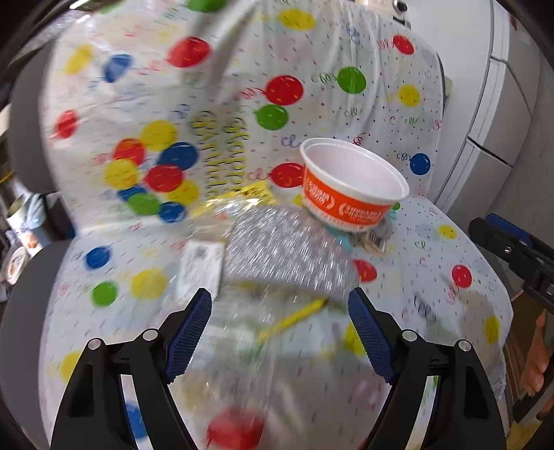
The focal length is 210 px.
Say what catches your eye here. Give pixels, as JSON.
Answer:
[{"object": "crumpled clear plastic wrapper", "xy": [287, 249]}]

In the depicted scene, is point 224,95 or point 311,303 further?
point 224,95

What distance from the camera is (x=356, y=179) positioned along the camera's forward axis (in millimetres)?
300

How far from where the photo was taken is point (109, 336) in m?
0.140

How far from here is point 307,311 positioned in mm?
178

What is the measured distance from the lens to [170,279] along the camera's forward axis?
195 millimetres

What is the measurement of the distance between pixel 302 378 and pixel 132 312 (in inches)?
6.69

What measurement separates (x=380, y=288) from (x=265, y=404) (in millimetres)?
168

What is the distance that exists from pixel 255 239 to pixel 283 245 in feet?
0.084

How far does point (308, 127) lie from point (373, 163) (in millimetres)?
107

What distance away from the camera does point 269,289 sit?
0.627ft

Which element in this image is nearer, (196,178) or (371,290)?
(371,290)

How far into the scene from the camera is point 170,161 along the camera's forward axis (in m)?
0.232

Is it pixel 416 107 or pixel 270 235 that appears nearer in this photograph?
pixel 270 235

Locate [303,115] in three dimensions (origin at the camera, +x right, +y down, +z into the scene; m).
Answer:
(0.035, -0.144, 0.253)

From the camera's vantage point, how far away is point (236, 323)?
16.3 centimetres

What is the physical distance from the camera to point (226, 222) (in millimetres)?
257

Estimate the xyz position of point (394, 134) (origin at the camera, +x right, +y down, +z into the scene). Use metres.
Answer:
(0.194, -0.154, 0.296)
